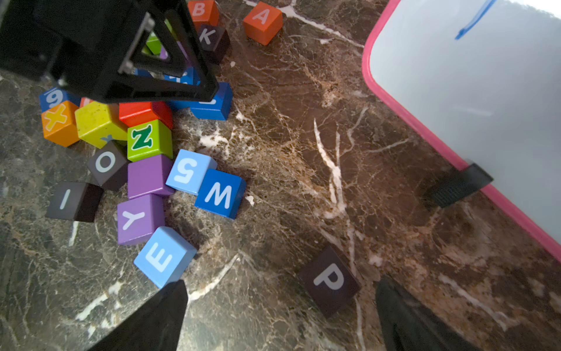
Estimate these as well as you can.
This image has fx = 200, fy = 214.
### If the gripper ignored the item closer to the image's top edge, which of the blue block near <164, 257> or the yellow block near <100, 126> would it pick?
the blue block

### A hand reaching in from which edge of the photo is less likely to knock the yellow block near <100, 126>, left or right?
right

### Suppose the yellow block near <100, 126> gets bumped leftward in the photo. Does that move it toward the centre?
no

